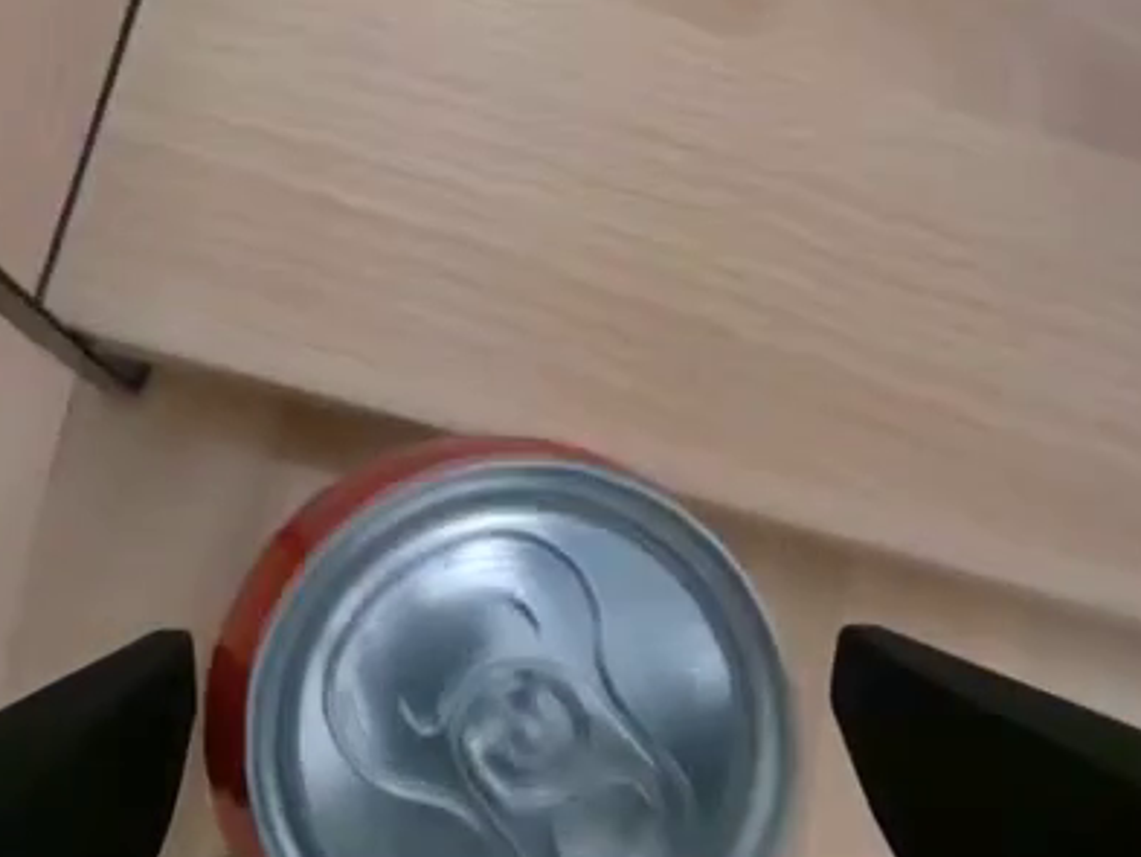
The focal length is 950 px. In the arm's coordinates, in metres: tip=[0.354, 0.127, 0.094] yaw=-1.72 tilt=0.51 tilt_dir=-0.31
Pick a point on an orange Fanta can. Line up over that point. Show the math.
Orange Fanta can: at (515, 730)
Going straight down, the gripper lands at: (529, 661)
Gap right in the picture ≈ -0.004 m
Gap up in the picture ≈ -0.007 m
Picture right, in the arm's axes = (cos(yaw), sin(yaw)) = (cos(-1.72), sin(-1.72)) = (-0.149, -0.989)
Picture up, in the arm's axes = (-sin(yaw), cos(yaw)) = (0.989, -0.149)
Move = gap right × picture right + gap up × picture up = -0.004 × (-0.149, -0.989) + (-0.007) × (0.989, -0.149) = (-0.006, 0.005) m
Target = tip + move = (0.354, 0.127) + (-0.006, 0.005) = (0.348, 0.132) m
Distance to move = √((-0.006)² + 0.005²) = 0.008 m
Lined up to begin with (within 0.02 m)? 0.008 < 0.02, so yes
